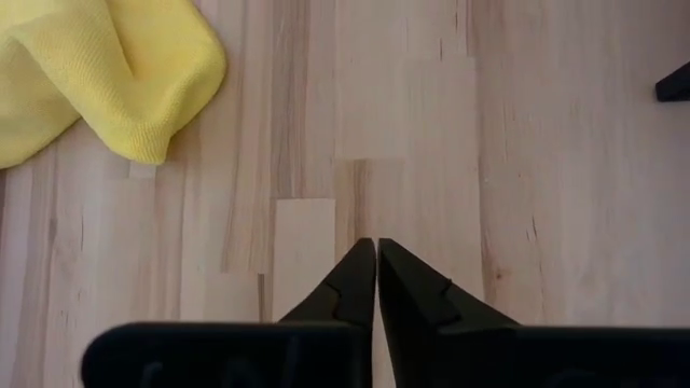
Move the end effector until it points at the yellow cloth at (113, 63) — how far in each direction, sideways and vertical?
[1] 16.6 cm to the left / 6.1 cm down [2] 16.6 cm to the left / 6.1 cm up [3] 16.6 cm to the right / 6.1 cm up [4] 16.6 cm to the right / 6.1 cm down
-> [2] 16.6 cm to the left / 6.1 cm up
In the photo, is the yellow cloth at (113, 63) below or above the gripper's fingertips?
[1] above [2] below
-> [1] above
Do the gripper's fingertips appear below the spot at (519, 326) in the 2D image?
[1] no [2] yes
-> [1] no
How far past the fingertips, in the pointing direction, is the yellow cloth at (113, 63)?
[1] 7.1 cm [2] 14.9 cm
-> [2] 14.9 cm
